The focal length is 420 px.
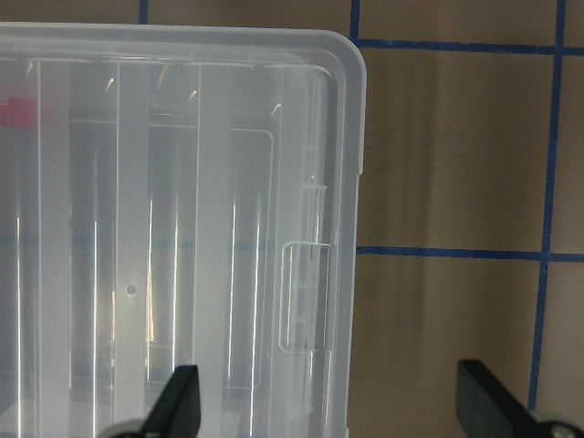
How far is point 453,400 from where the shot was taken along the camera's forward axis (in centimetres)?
51.2

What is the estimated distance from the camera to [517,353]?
50.8 centimetres

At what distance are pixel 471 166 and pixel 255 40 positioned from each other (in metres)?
0.304

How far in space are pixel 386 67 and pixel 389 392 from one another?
38.8 centimetres

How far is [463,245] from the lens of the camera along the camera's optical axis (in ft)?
1.640

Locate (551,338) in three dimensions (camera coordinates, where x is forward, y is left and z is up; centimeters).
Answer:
(50.7, -30.6, -14.7)

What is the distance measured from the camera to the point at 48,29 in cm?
32.1

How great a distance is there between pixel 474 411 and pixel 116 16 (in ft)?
1.741

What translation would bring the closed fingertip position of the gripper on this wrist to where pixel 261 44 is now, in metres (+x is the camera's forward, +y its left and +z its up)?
(0.156, 0.038, 0.189)

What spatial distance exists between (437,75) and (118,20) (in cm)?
37.5

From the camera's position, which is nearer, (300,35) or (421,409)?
(300,35)

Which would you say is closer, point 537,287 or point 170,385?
point 170,385

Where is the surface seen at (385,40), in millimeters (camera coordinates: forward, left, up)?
(485, -101, 202)

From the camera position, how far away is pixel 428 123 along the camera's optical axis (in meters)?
0.491

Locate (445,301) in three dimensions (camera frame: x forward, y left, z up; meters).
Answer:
(0.504, -0.177, -0.102)

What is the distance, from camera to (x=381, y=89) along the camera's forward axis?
0.488m

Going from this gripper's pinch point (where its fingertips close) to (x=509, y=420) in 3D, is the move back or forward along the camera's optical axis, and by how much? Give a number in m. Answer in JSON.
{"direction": "back", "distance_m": 0.049}

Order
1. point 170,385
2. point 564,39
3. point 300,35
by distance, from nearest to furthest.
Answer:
point 170,385 → point 300,35 → point 564,39

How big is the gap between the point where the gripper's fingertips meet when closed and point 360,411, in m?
0.401

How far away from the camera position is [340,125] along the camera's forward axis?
0.304 metres

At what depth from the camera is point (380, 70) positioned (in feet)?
1.598

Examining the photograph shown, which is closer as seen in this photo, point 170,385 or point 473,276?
point 170,385

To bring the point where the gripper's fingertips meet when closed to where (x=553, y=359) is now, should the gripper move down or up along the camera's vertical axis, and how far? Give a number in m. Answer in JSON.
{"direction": "down", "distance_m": 0.114}

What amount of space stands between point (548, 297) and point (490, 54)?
295 mm

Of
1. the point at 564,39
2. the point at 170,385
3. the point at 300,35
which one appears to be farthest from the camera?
the point at 564,39

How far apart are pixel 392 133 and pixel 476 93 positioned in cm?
10.7

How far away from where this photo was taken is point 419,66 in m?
0.487
